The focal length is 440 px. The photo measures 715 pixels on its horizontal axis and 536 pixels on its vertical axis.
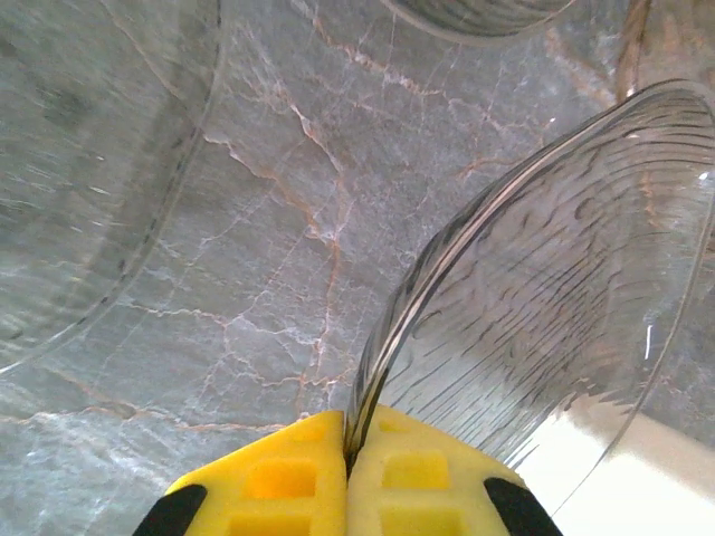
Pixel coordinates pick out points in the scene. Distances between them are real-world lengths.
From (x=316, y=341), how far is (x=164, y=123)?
80 millimetres

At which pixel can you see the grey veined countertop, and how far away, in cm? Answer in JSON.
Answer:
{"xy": [257, 278], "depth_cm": 13.4}

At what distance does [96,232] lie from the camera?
11.3cm

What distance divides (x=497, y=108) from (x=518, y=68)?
15 millimetres

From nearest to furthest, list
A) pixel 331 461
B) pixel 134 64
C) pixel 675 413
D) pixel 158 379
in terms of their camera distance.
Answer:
1. pixel 331 461
2. pixel 134 64
3. pixel 158 379
4. pixel 675 413

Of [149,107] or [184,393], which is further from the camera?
[184,393]

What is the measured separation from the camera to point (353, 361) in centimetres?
15.6

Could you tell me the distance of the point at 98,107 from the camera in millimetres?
106

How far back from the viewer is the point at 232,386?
14.0cm

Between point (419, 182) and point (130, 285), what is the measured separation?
9.4 centimetres

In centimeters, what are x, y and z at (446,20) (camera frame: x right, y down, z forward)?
(2.9, -7.7, 13.5)

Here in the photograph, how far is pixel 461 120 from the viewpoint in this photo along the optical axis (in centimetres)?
14.7

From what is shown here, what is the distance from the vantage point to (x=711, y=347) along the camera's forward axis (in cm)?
25.5

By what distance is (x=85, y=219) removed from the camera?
0.111 m

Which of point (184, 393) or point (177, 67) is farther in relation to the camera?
point (184, 393)

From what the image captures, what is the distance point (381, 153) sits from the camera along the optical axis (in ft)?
0.456

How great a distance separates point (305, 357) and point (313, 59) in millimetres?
92

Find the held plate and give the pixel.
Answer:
[537,312]

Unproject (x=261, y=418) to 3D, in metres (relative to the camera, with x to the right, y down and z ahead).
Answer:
(-0.030, 0.050, 0.148)
